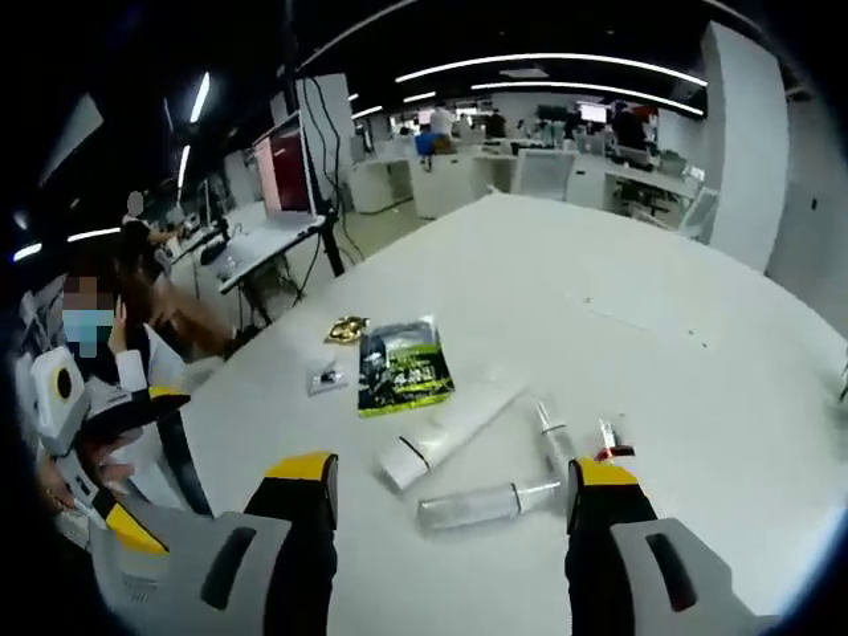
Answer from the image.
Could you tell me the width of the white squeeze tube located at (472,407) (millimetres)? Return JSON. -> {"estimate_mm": 46}
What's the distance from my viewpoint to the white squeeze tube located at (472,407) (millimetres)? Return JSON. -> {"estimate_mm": 283}
